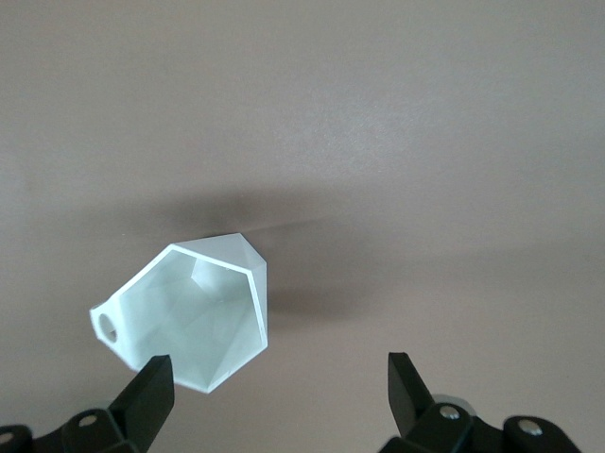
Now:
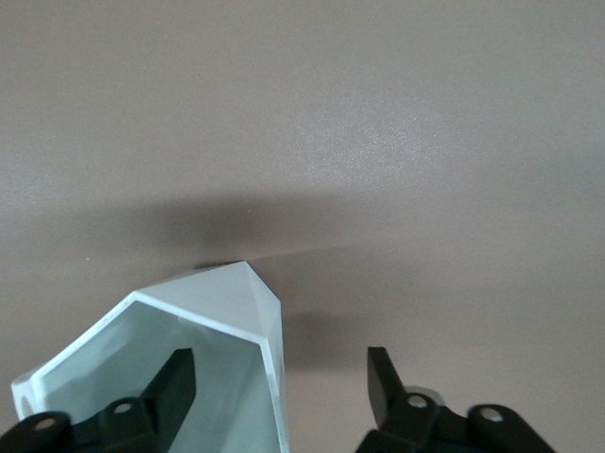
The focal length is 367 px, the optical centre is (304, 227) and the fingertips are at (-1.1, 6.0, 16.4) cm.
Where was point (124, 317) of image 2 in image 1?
[164, 261]
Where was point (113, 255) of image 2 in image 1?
[142, 231]
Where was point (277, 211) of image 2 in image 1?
[263, 196]
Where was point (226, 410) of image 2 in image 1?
[225, 340]
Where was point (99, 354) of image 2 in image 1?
[147, 288]
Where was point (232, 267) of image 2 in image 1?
[230, 236]
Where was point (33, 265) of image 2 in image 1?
[84, 239]
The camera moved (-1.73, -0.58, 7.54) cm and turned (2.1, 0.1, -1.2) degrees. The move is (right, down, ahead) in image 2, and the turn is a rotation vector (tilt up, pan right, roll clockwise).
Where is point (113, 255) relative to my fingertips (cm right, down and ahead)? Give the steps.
In image 1: (142, 231)
Lens distortion: small
Without the rotation = (142, 231) rotated by (-2.1, -0.1, 1.2) degrees = (141, 241)
Parallax in x = 141 − 113 = 28 px
Pixels from centre = 141 − 304 = -163 px
Depth = (focal length × move right − pixels from centre × move ahead) ÷ parallax = (367 × (-1.73) − (-163) × 7.54) ÷ 28 = (-634.91 − (-1229.02)) ÷ 28 = 594.11 ÷ 28 = 21.2 cm
Right of the camera = (x − centre x) × depth ÷ focal length = (113 − 304) × 21.2 ÷ 367 = -11.0 cm
Down from the camera = (y − centre y) × depth ÷ focal length = (255 − 227) × 21.2 ÷ 367 = 1.6 cm
From the fingertips = (right, down, depth) − fingertips = (-11.0, 1.6, 21.2) − (-1.1, 6.0, 16.4) = (-9.9, -4.4, 4.8) cm
Between the fingers? no
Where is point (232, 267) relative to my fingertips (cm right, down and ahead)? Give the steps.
In image 1: (230, 236)
Lens distortion: small
Without the rotation = (230, 236) rotated by (-2.1, -0.1, 1.2) degrees = (229, 248)
Parallax in y = 248 − 267 = -19 px
Pixels from centre = 248 − 227 = 21 px
Depth = (focal length × move down − pixels from centre × move ahead) ÷ parallax = (367 × (-0.58) − 21 × 7.54) ÷ (-19) = (-212.86 − 158.34) ÷ (-19) = -371.2 ÷ (-19) = 19.5 cm
Right of the camera = (x − centre x) × depth ÷ focal length = (232 − 304) × 19.5 ÷ 367 = -3.8 cm
Down from the camera = (y − centre y) × depth ÷ focal length = (267 − 227) × 19.5 ÷ 367 = 2.1 cm
From the fingertips = (right, down, depth) − fingertips = (-3.8, 2.1, 19.5) − (-1.1, 6.0, 16.4) = (-2.7, -3.9, 3.1) cm
Between the fingers? no
